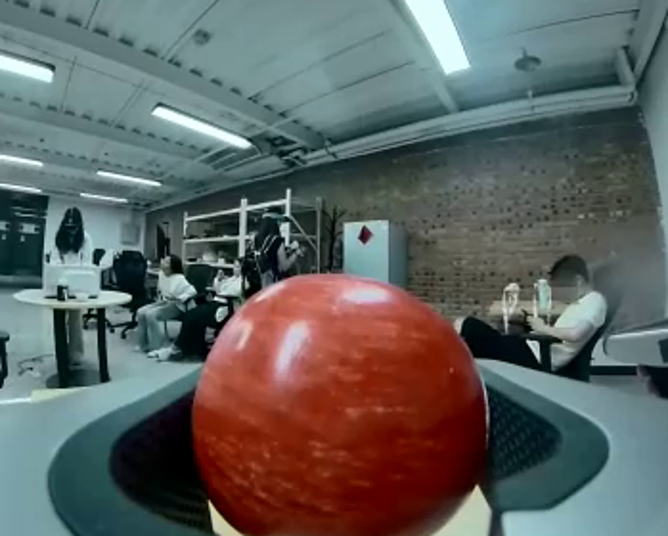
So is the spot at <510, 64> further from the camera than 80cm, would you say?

Yes.

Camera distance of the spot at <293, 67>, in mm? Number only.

2230

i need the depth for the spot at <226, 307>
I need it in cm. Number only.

293.7

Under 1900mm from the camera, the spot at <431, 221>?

No.

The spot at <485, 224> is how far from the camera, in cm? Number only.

273.6

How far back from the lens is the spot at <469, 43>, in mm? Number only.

1775

